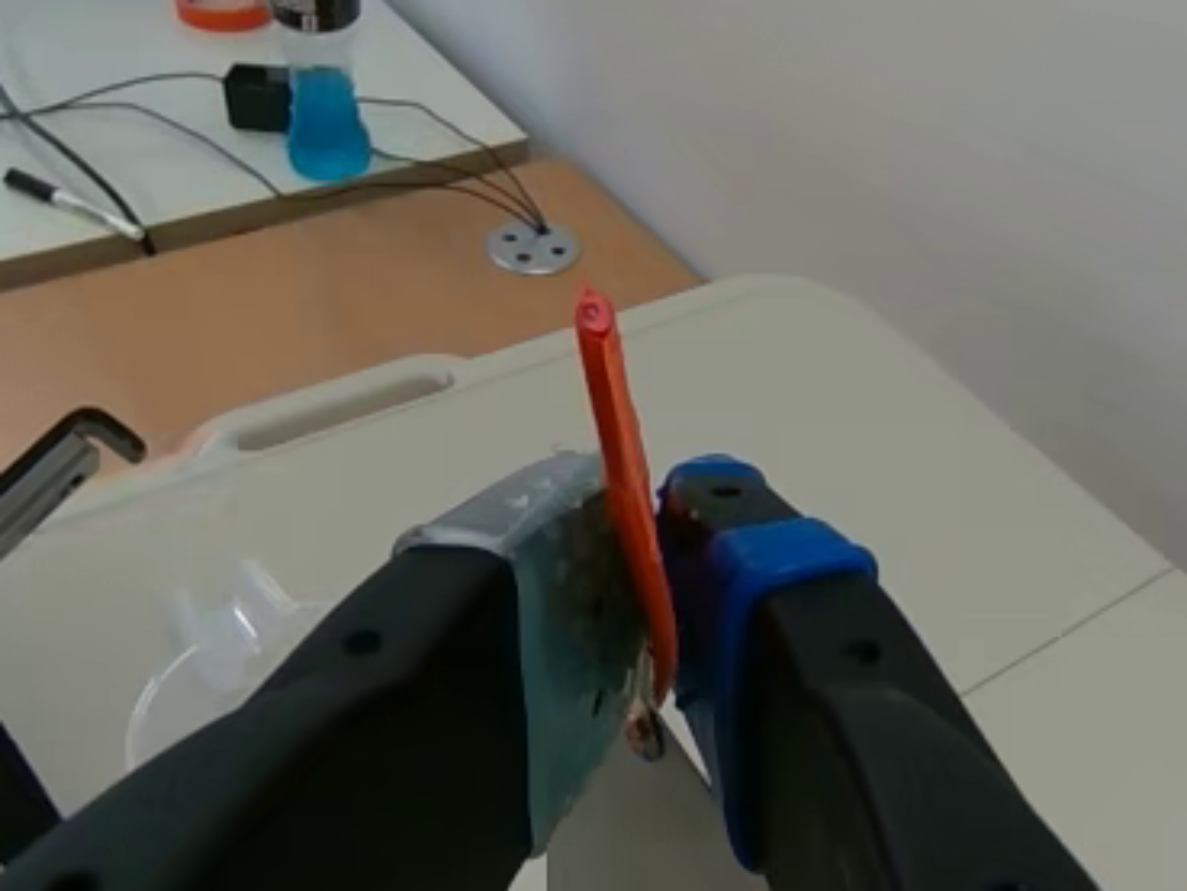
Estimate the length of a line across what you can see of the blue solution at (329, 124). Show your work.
Physical span ≈ 9.2 cm
Edge pixels: (329, 69), (329, 181)
Span in pixels = 181 - 69 = 112 px
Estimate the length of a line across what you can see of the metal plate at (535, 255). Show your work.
Physical span ≈ 7.7 cm
Edge pixels: (487, 249), (580, 249)
Span in pixels = 580 - 487 = 93 px
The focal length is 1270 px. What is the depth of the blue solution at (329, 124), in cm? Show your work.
Distance from the camera = focal length × physical span / span in pixels = 1270 × 9.2 / 112 = 104.3 cm
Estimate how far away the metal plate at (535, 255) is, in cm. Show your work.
Distance from the camera = focal length × physical span / span in pixels = 1270 × 7.7 / 93 = 105.2 cm
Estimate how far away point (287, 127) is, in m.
1.09
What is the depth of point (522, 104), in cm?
118.2
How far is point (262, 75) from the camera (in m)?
1.08
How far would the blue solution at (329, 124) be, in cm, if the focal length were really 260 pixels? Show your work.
Distance from the camera = focal length × physical span / span in pixels = 260 × 9.2 / 112 = 21.4 cm
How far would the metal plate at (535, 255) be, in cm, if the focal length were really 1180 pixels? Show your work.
Distance from the camera = focal length × physical span / span in pixels = 1180 × 7.7 / 93 = 97.7 cm
